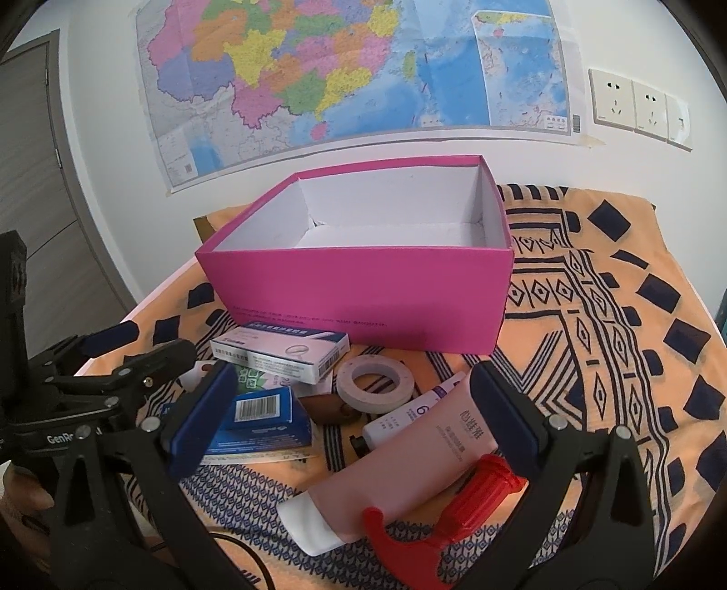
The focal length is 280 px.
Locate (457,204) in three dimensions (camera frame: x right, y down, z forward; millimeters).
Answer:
(150, -116, 372)

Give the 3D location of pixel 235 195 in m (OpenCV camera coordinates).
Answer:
(-0.262, -0.200, 0.565)

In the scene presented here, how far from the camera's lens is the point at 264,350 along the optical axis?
0.720ft

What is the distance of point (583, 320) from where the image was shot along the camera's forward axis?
204 mm

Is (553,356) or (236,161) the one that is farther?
(236,161)

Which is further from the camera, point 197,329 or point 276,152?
point 276,152

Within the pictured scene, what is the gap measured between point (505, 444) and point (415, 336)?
0.519 feet

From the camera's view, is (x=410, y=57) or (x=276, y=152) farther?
(x=276, y=152)

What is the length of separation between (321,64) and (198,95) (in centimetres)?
30.4

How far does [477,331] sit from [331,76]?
1.371ft

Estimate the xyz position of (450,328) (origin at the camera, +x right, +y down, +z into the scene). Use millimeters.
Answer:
(76, 34, 207)

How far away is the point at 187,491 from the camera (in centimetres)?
14.8

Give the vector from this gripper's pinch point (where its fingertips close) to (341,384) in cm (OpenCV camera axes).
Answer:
(-0.9, 3.6, 6.7)

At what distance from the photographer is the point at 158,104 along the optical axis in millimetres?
469

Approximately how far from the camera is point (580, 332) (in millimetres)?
195

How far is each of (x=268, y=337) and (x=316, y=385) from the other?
0.065 meters

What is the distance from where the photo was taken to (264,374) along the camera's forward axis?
0.729ft

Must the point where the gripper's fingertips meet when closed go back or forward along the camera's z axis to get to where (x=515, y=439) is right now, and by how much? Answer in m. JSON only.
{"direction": "back", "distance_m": 0.066}

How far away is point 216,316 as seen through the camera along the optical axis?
0.342 meters

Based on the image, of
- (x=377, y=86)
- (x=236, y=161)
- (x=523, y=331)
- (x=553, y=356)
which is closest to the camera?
(x=553, y=356)

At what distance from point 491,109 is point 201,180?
2.055ft

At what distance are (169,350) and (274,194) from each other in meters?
0.306

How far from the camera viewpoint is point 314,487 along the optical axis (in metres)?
0.129

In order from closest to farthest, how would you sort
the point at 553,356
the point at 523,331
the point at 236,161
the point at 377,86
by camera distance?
the point at 553,356, the point at 523,331, the point at 377,86, the point at 236,161

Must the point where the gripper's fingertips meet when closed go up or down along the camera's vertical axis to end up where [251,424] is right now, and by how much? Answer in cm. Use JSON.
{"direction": "down", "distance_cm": 4.6}

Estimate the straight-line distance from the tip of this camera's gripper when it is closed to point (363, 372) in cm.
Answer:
9.7

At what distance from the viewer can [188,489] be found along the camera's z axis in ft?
0.493
